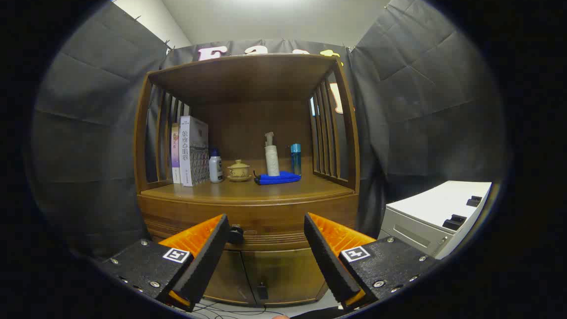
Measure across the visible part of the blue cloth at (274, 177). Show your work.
True size ≈ 15.9 cm
Opposite edges: (255, 180), (299, 175)
Size in pixels = √((299 - 255)² + (180 - 175)²) = 44 px
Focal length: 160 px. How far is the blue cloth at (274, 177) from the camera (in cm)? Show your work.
Distance from the camera = focal length · true size / size in pixels = 160 · 15.9 / 44 = 57.8 cm
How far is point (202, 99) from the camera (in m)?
0.69
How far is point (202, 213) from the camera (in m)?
0.32
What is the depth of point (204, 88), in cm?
59.4
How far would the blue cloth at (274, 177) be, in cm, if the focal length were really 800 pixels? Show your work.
Distance from the camera = focal length · true size / size in pixels = 800 · 15.9 / 44 = 289.1 cm
